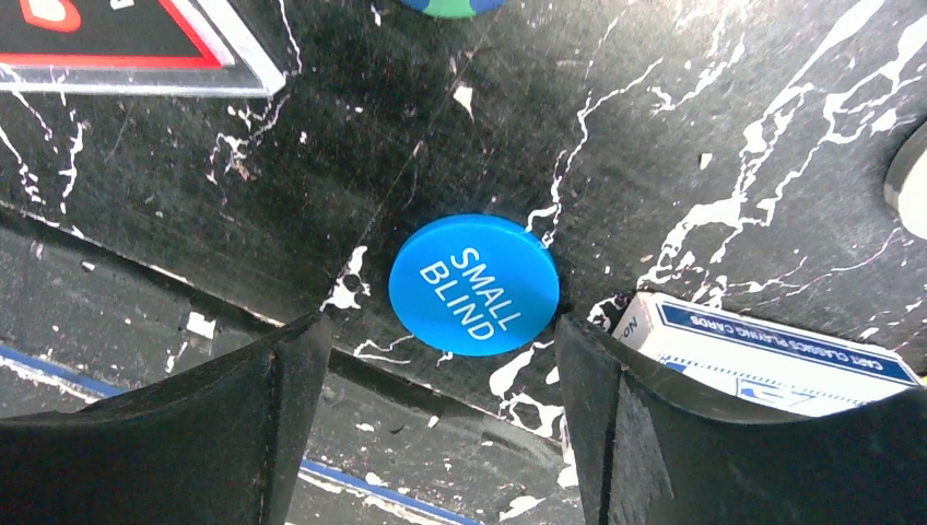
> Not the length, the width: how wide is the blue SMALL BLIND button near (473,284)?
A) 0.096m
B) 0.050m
B)
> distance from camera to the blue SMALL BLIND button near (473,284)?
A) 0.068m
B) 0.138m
B)
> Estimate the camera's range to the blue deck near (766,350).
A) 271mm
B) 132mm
B)
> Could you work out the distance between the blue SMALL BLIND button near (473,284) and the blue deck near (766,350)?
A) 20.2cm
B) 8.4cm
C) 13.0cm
B)
